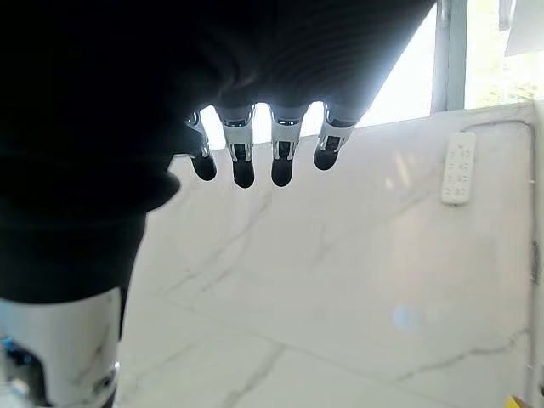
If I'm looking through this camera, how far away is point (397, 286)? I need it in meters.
About 0.772 m.

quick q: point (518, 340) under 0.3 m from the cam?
No.

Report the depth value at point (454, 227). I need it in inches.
About 28.9 in.

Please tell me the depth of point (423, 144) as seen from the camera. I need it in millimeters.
About 811 mm.

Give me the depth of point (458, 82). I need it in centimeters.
About 89.4 cm.

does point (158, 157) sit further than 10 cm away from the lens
No.

